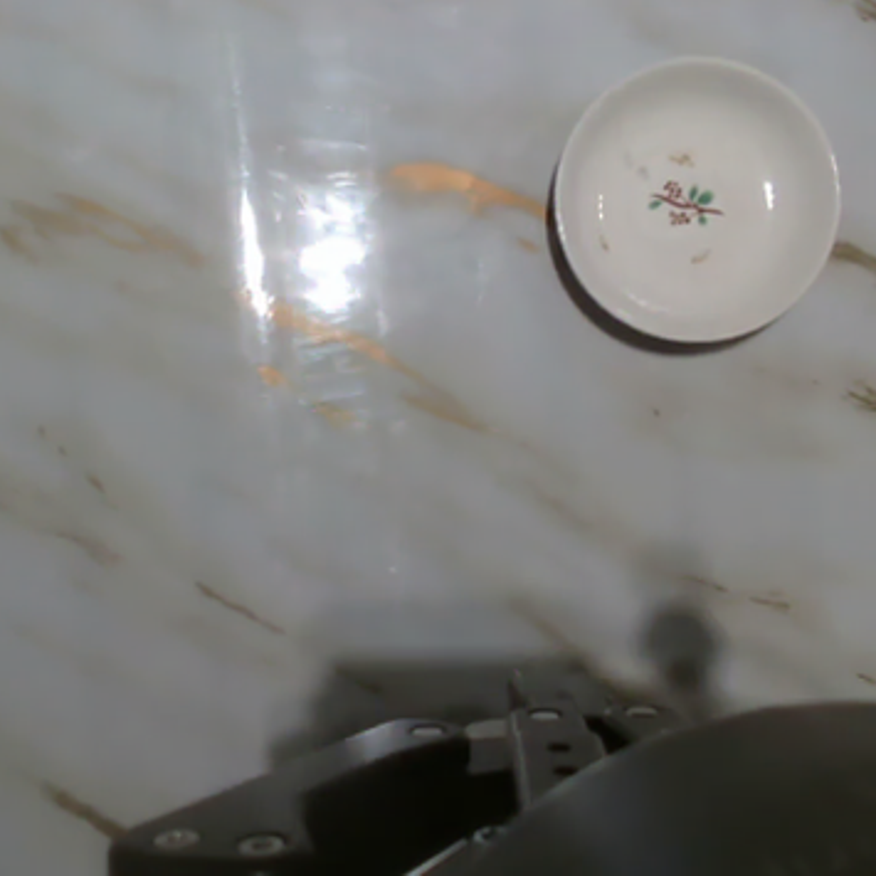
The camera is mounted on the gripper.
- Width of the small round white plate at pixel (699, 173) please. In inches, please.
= 4.1
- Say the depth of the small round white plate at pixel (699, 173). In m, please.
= 0.420
